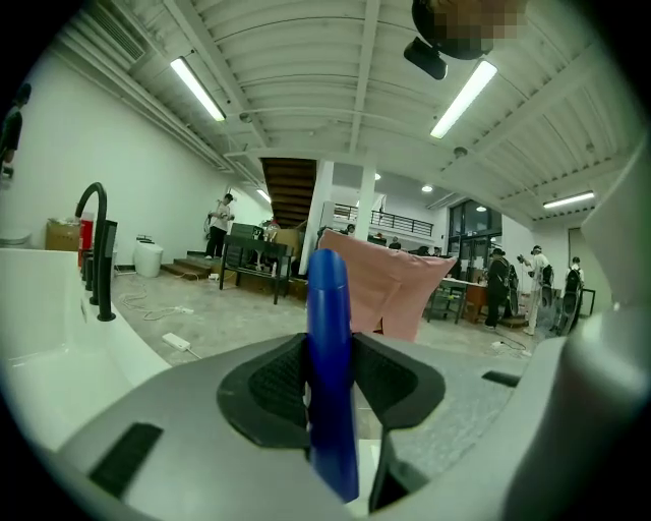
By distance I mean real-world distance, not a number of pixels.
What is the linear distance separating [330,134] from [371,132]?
2.416 ft

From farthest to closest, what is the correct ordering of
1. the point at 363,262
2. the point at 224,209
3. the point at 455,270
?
the point at 224,209 > the point at 455,270 > the point at 363,262

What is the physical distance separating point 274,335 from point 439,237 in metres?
5.84

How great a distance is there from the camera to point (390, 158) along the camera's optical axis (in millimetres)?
2556

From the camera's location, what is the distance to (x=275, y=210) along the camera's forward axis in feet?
14.23

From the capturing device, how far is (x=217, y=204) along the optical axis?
362.8 cm

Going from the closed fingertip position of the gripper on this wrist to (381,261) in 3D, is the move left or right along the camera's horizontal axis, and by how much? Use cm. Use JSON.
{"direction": "right", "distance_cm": 18.4}

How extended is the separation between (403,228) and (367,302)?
16.893 feet

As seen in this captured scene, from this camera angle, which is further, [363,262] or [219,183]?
[219,183]

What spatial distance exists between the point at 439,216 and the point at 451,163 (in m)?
3.11

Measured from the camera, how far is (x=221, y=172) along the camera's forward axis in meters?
3.45

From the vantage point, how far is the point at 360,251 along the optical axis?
54.0 cm

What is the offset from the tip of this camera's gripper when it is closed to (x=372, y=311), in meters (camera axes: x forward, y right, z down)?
(0.476, 0.175, 0.165)

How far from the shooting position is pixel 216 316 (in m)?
1.32

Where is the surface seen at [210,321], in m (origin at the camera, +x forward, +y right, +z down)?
(1.214, -1.132, 0.614)

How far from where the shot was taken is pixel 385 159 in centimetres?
256.0

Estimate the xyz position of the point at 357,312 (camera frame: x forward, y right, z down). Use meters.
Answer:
(0.610, 0.125, 0.229)

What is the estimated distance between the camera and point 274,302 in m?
2.09

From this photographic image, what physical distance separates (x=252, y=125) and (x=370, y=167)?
2206 millimetres

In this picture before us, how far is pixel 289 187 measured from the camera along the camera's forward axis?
371.9cm

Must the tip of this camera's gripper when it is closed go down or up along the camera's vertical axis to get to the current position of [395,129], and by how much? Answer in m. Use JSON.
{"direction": "up", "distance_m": 2.072}

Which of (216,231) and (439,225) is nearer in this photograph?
(216,231)

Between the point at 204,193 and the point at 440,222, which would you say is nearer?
the point at 204,193

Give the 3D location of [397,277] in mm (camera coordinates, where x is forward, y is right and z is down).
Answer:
(523, 251, 71)

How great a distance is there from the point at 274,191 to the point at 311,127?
202.6 centimetres

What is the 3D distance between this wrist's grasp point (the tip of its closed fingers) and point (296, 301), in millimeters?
2448

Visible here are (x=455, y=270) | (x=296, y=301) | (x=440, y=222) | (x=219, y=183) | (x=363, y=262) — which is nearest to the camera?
(x=363, y=262)
